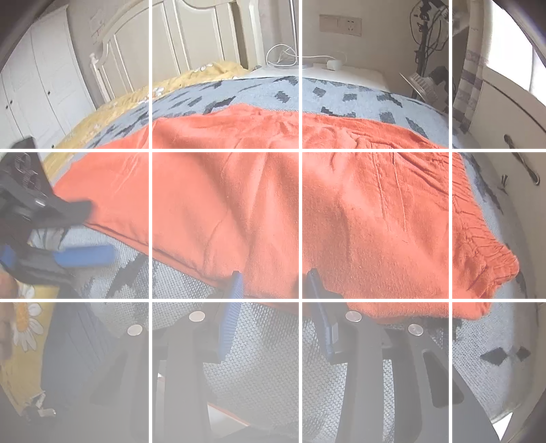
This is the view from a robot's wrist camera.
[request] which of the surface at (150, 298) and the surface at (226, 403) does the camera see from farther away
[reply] surface at (150, 298)
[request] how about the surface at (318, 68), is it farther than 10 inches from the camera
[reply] yes
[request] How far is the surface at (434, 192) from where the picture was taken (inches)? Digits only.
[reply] 5.8
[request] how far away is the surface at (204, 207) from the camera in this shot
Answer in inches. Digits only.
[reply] 6.9
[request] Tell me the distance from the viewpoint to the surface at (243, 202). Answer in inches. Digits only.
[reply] 6.4
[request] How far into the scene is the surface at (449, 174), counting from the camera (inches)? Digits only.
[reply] 6.1
